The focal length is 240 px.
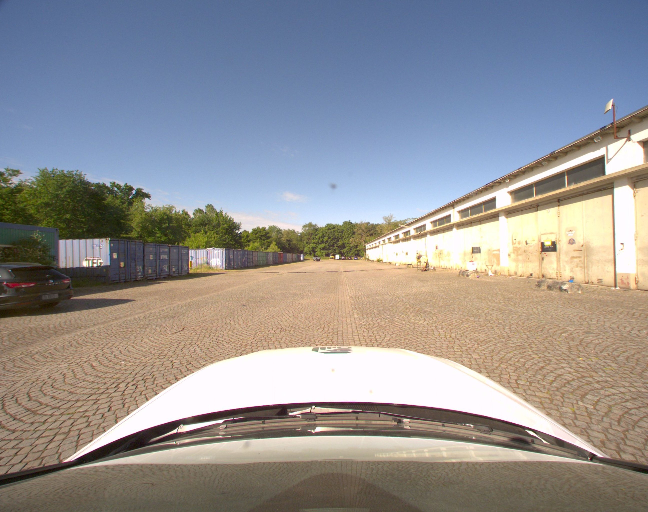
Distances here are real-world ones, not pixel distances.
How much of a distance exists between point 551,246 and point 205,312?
14629mm

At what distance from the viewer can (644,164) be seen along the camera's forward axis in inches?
291

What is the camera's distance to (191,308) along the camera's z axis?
761 cm

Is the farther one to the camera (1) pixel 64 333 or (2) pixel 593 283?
(2) pixel 593 283

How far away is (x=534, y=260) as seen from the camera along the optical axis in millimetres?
12235

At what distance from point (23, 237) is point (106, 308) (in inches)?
266

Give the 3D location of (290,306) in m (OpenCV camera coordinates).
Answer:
(-1.20, 1.60, 7.54)

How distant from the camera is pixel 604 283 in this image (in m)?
9.03

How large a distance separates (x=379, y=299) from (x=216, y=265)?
25.2m

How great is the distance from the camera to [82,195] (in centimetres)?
3365

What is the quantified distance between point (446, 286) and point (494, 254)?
7.06 meters

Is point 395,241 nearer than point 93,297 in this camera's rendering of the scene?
No

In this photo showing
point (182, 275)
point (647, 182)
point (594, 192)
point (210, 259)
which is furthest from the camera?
point (210, 259)

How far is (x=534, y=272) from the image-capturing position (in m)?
12.3

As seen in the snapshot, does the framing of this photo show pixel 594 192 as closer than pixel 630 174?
No

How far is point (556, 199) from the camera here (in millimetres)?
10968

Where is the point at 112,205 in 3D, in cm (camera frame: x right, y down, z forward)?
(-3269, -738, 3663)

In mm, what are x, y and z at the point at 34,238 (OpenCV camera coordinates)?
(-12603, -692, 10388)

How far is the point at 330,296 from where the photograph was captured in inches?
377

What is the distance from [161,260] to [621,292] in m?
24.3

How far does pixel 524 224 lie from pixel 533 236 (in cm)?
86

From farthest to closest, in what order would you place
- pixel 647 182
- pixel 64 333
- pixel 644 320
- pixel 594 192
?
pixel 594 192
pixel 647 182
pixel 64 333
pixel 644 320

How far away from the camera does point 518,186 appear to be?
1303 centimetres
